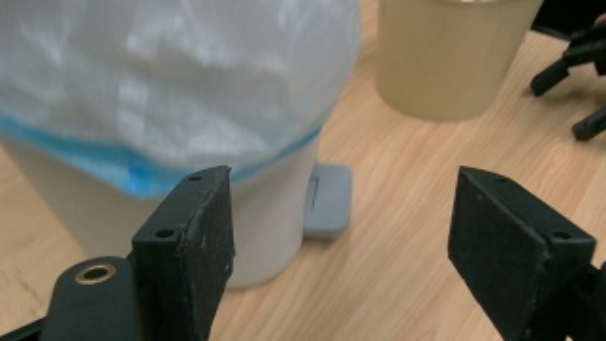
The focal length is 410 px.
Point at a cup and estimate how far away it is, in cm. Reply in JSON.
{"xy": [454, 25], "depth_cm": 34.9}
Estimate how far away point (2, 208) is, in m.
0.34
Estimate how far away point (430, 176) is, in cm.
37.3
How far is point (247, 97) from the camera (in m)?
0.15
